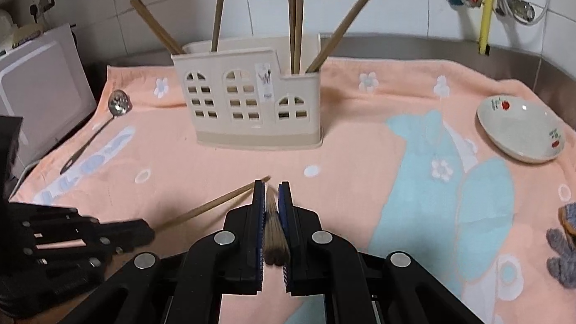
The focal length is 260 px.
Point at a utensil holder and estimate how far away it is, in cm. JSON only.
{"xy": [244, 99], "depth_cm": 32.1}
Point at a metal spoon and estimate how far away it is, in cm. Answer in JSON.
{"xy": [119, 105], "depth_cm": 51.8}
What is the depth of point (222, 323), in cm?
16.0
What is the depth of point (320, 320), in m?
0.15
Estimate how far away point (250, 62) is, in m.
0.29
